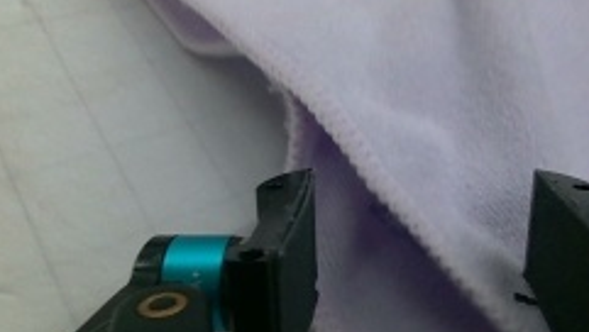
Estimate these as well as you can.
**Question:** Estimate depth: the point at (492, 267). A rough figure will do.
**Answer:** Maybe 0.10 m.

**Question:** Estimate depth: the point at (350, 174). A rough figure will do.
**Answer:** Maybe 0.11 m.

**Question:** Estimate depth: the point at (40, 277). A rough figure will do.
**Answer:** Maybe 0.11 m.

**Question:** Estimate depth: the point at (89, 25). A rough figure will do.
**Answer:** Maybe 0.16 m.

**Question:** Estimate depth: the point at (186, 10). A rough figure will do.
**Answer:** Maybe 0.15 m.

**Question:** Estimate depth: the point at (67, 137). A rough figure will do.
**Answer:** Maybe 0.13 m.

